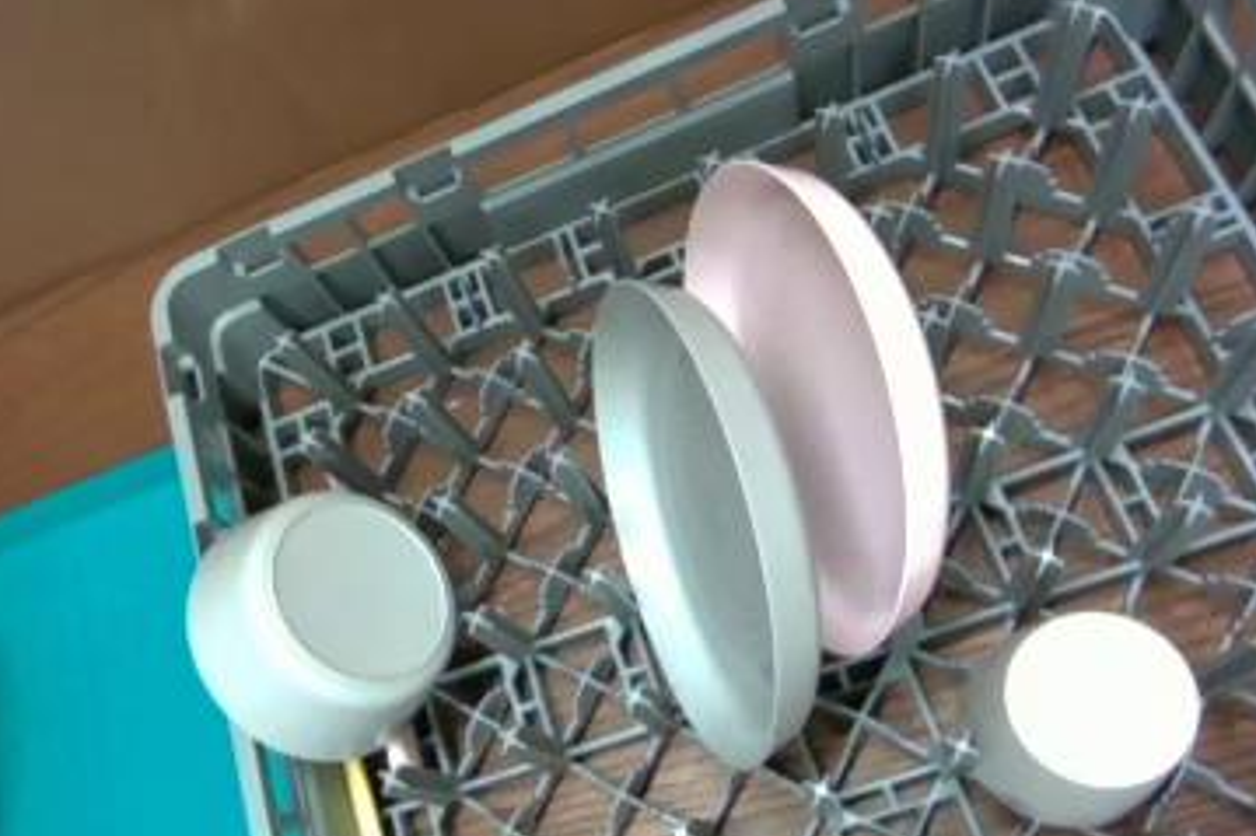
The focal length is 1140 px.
The actual distance between the plate @ (795, 274) and the small white cup @ (320, 606) is close to 22.6 cm.
The breadth of the small white cup @ (320, 606) is about 11.1 cm.
The depth of the small white cup @ (320, 606) is 46.2 cm.
